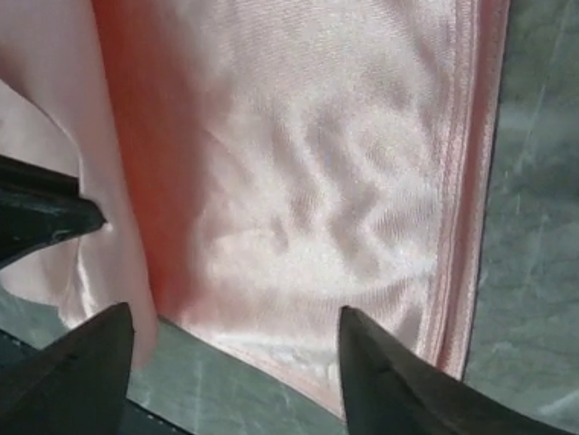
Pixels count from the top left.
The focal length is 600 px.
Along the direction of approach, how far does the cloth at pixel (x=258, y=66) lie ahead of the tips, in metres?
It's 0.085 metres.
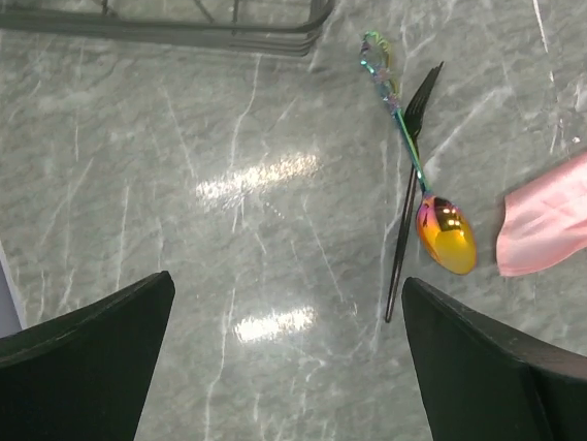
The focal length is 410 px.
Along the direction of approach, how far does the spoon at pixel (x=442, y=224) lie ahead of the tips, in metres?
It's 0.131 metres.
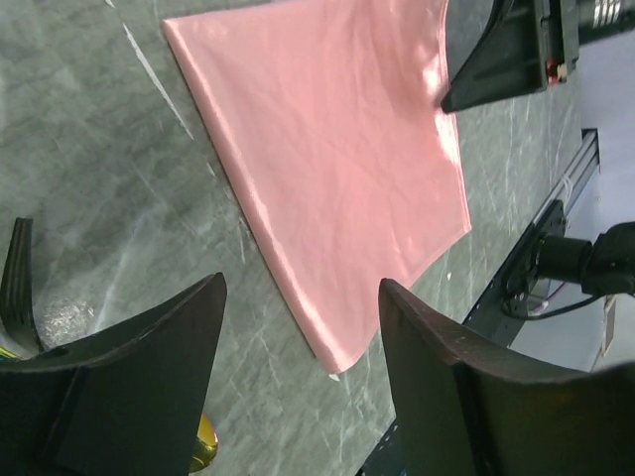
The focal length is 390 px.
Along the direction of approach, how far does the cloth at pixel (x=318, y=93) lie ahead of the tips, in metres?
It's 0.173 metres.
